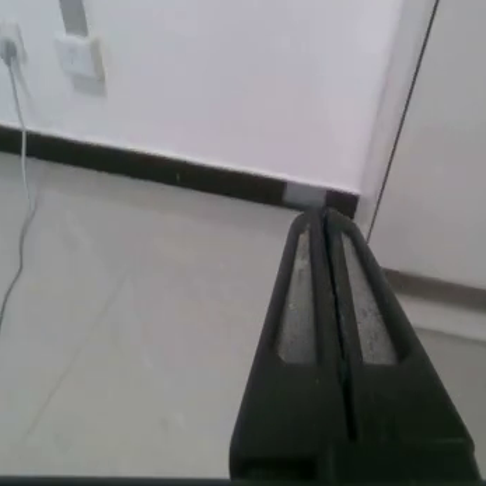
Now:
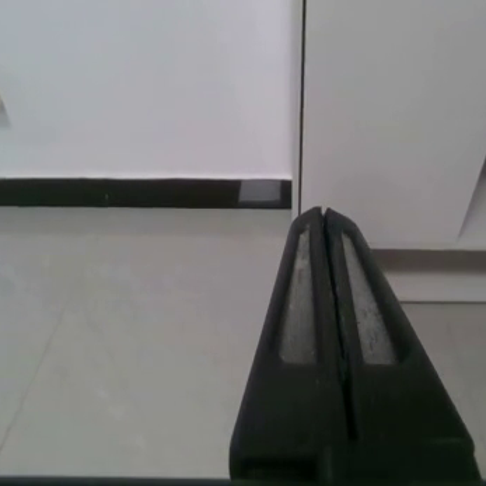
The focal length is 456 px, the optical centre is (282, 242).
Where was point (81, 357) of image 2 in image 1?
[135, 326]
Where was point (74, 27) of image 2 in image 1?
[188, 15]
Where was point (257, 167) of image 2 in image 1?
[328, 176]
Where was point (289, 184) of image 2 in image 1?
[352, 198]
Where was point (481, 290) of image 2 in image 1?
out of view
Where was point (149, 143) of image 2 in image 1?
[231, 135]
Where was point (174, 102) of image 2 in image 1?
[264, 101]
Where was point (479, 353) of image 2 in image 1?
out of view
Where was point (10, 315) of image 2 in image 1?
[75, 273]
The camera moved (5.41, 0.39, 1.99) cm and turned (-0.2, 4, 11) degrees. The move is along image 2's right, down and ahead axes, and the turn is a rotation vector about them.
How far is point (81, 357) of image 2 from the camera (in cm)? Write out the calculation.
In image 1: (135, 326)
Lens distortion: small
Corrected for the turn = (135, 326) rotated by (0.2, -4, -11) degrees = (119, 357)
Disparity in x = 119 - 81 = 38 px
Pixels from centre = 119 - 282 = -163 px
Depth = (focal length * move right - pixels from centre * move ahead) / disparity = (456 * 5.41 - (-163) * 1.99) / 38 = (2466.96 - (-324.37)) / 38 = 2791.33 / 38 = 73.5 cm
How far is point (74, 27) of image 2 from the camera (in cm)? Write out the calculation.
In image 1: (188, 15)
Lens distortion: small
Corrected for the turn = (188, 15) rotated by (0.2, -4, -11) degrees = (111, 34)
Disparity in x = 111 - 74 = 37 px
Pixels from centre = 111 - 282 = -171 px
Depth = (focal length * move right - pixels from centre * move ahead) / disparity = (456 * 5.41 - (-171) * 1.99) / 37 = (2466.96 - (-340.29)) / 37 = 2807.25 / 37 = 75.9 cm
